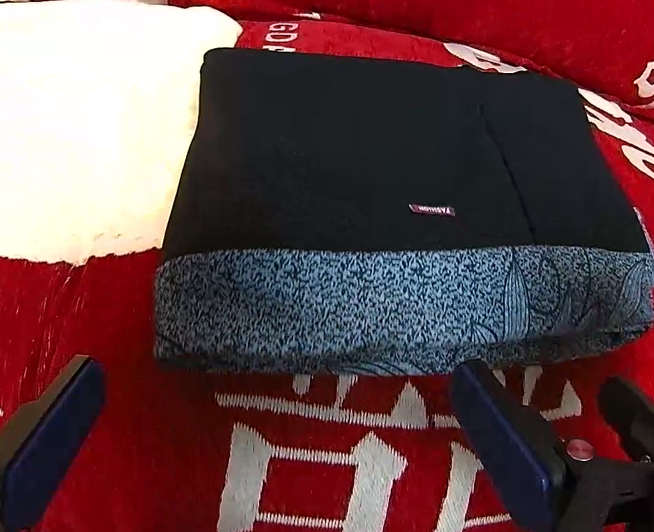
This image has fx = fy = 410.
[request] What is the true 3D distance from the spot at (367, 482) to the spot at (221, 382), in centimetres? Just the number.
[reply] 8.9
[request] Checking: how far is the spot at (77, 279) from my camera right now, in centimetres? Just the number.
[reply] 21.4
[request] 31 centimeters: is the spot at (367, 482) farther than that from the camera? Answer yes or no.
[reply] no
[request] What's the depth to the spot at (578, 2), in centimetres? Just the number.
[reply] 36.3
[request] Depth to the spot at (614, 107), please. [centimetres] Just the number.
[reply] 46.7
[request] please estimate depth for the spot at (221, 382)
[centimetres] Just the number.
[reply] 19.5
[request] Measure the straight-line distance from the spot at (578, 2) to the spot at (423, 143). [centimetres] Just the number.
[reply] 39.6
